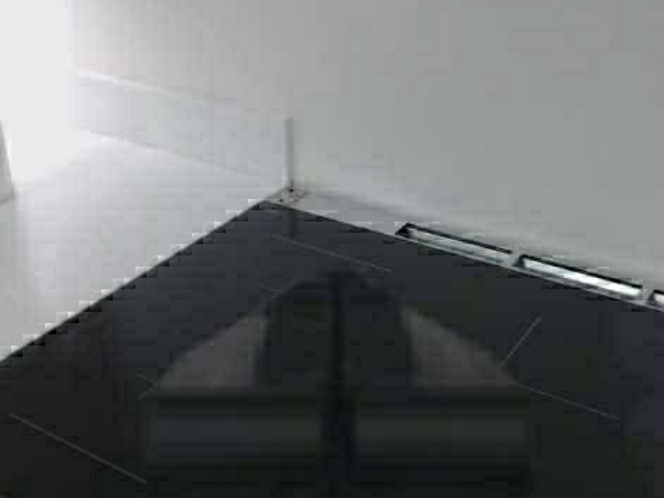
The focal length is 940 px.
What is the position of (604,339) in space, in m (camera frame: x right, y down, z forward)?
(0.270, 0.090, 0.925)

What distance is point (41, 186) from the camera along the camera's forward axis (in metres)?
1.22

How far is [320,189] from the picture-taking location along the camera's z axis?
3.719ft

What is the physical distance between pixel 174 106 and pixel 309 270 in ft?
1.02

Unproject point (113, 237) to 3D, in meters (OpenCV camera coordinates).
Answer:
(-0.254, -0.013, 1.102)

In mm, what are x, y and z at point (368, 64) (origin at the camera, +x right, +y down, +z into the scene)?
(40, -201, 1022)

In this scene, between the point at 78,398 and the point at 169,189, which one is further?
the point at 169,189

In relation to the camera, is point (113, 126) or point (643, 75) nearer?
point (643, 75)

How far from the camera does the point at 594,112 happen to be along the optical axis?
0.92 m

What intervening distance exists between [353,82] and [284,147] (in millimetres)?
138

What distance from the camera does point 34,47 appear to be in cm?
126.8

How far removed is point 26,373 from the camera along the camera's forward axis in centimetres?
87.6

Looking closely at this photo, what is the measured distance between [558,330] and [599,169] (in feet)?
0.55

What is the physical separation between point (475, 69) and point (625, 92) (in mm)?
153

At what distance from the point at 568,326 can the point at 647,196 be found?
15.2 centimetres

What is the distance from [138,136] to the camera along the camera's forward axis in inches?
48.94

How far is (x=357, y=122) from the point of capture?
106.4 centimetres

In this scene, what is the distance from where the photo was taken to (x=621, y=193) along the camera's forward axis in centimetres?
94.9

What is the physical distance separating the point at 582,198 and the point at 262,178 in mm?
401

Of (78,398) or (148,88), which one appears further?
(148,88)

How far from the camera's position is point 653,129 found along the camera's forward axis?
901 millimetres
